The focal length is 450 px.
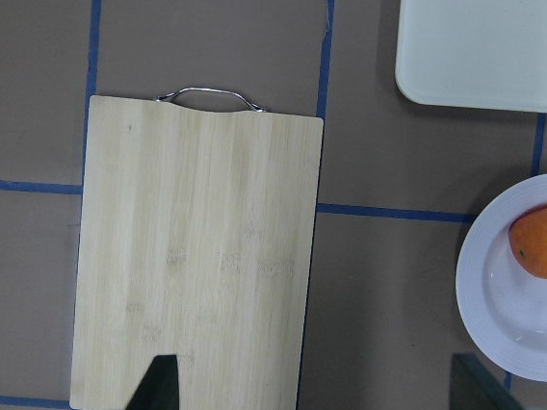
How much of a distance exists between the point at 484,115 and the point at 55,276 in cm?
49.5

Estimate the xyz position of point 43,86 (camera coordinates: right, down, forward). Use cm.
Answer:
(-24.1, -12.5, 46.8)

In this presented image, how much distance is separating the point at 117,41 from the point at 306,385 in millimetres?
424

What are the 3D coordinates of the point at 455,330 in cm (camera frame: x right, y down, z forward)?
(20.5, 14.1, 49.8)

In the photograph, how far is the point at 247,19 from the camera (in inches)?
18.37

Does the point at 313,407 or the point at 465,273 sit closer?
the point at 465,273

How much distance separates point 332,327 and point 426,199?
6.86 inches

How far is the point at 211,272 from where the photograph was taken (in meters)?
0.48

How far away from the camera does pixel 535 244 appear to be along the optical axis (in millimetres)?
435

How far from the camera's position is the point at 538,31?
0.47m

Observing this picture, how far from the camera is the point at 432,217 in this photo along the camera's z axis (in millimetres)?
486

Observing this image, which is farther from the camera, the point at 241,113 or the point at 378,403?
the point at 378,403

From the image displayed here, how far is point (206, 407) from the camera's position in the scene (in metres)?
0.49

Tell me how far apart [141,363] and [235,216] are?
19.0cm

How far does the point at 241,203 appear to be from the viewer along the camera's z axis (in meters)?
0.47

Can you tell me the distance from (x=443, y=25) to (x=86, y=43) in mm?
375

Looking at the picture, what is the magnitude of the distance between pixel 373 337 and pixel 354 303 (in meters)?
0.04

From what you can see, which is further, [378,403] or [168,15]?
[378,403]

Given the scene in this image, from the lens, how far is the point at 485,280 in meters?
0.47

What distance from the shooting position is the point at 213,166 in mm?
472

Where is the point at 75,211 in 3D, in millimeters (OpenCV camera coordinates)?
(-211, 7, 478)
